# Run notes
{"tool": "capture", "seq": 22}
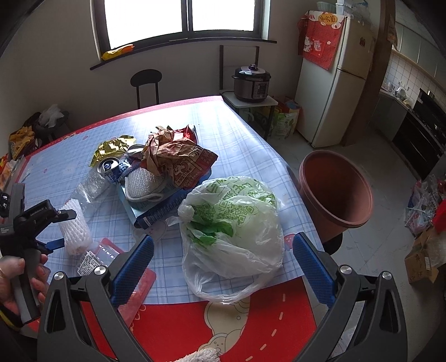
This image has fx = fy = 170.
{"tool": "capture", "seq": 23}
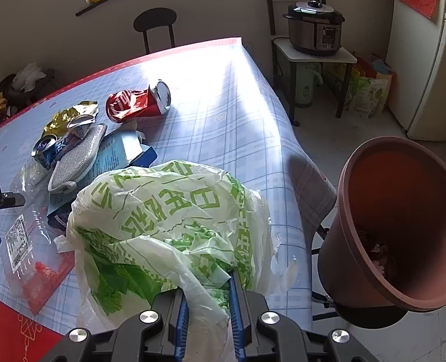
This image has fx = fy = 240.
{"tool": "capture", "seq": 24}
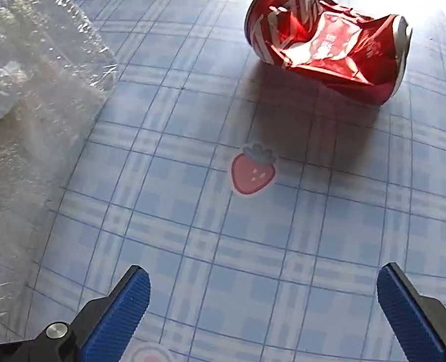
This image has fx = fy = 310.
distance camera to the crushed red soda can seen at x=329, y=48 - 169 millimetres
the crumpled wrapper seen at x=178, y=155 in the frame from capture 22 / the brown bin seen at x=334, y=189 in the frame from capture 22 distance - 528 millimetres
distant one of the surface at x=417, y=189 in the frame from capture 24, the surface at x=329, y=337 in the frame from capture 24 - the surface at x=417, y=189 in the frame from capture 24
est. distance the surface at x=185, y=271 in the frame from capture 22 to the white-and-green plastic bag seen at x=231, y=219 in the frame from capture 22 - 105 millimetres
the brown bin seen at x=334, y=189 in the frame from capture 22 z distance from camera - 510 millimetres
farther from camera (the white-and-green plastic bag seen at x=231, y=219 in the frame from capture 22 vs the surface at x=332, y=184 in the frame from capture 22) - the surface at x=332, y=184 in the frame from capture 22
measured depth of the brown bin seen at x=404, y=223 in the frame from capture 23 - 355 millimetres
